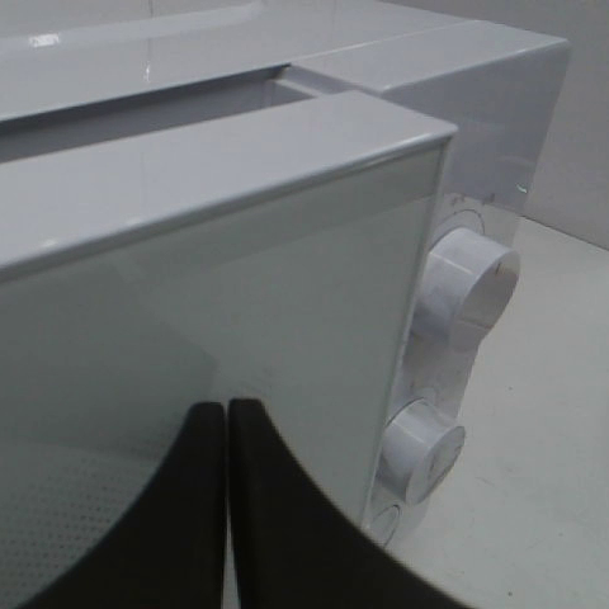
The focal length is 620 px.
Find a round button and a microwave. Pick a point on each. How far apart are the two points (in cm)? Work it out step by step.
Round button: at (421, 443), depth ~ 22.6 cm
Microwave: at (165, 267), depth ~ 9.9 cm
Offset across the image ~ 10.2 cm
Depth offset = 22.6 - 9.9 = 12.7 cm
Distance = sqrt(offset across the image**2 + depth offset**2) = sqrt(10.2**2 + 12.7**2) = 16.3 cm
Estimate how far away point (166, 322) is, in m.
0.104
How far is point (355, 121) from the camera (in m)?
0.129
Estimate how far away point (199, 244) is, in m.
0.101
